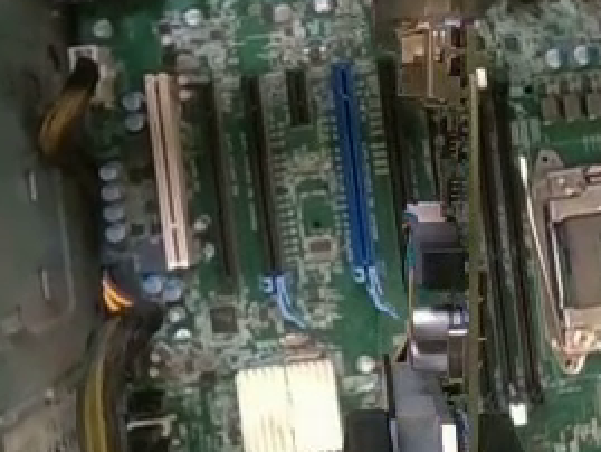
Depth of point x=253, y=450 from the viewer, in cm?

40.4

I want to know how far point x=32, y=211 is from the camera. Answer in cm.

34.9

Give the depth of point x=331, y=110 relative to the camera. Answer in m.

0.394

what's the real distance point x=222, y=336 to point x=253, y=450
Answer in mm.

53

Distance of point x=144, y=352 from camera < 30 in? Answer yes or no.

Yes.

